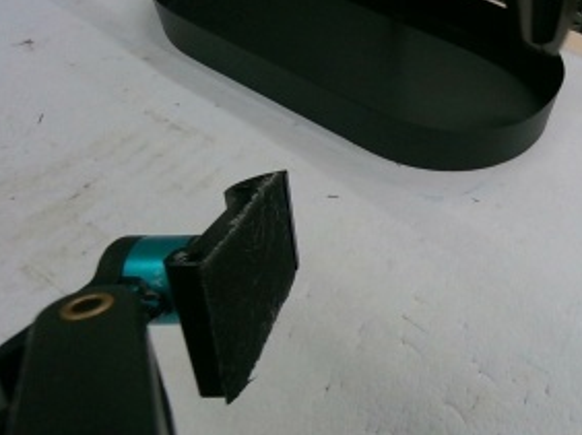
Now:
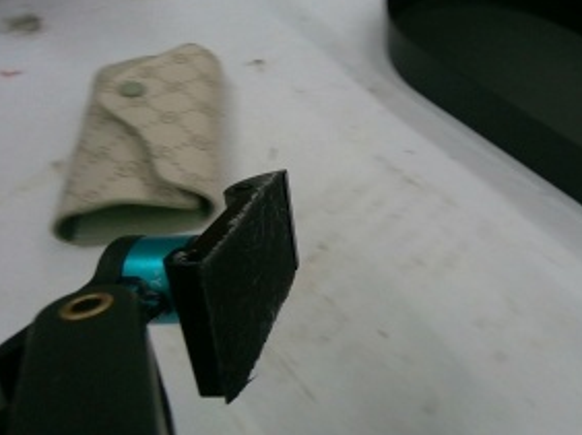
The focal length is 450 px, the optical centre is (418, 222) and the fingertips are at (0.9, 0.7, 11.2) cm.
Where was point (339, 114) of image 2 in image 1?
[111, 80]
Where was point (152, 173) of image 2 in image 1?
out of view
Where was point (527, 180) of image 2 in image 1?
[281, 115]
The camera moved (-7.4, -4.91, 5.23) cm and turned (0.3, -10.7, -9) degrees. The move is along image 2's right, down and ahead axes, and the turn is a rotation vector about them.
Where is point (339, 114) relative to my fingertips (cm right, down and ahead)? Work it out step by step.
Same point in image 1: (111, 80)
Lens distortion: small
Without the rotation = (111, 80) rotated by (-0.3, 10.7, 9) degrees = (244, 60)
Shift in x = 244 − 339 = -95 px
Pixels from centre = 244 − 418 = -174 px
Depth = (focal length × move right − pixels from centre × move ahead) ÷ shift = (450 × (-7.4) − (-174) × 5.23) ÷ (-95) = (-3330 − (-910.02)) ÷ (-95) = -2419.98 ÷ (-95) = 25.5 cm
Right of the camera = (x − centre x) × depth ÷ focal length = (339 − 418) × 25.5 ÷ 450 = -4.5 cm
Down from the camera = (y − centre y) × depth ÷ focal length = (114 − 222) × 25.5 ÷ 450 = -6.1 cm
Offset = (right, down, depth) − fingertips = (-4.5, -6.1, 25.5) − (0.9, 0.7, 11.2) = (-5.4, -6.8, 14.3) cm
If I closed now, would that point be between the fingertips? no
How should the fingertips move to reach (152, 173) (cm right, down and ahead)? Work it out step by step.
Same point in image 1: out of view, so can't triangulate
Depth by eye ≈ 19.4 cm
Right of the camera = (x − centre x) × depth ÷ focal length = (152 − 418) × 19.4 ÷ 450 = -11.5 cm
Down from the camera = (y − centre y) × depth ÷ focal length = (173 − 222) × 19.4 ÷ 450 = -2.1 cm
Offset = (right, down, depth) − fingertips = (-11.5, -2.1, 19.4) − (0.9, 0.7, 11.2) = (-12.4, -2.8, 8.2) cm
If I closed now, would that point be between the fingertips? no
